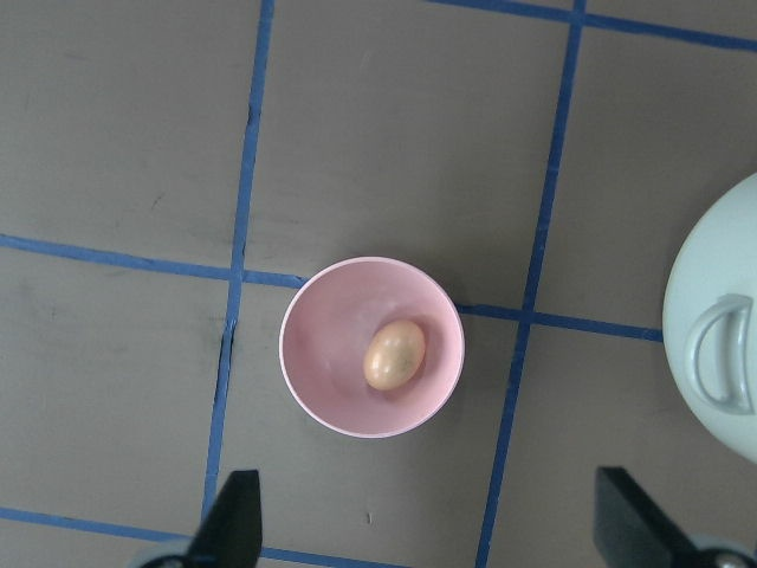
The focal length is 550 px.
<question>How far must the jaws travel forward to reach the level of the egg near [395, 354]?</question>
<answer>0.252m forward.</answer>
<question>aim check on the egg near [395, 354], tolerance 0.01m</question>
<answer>no</answer>
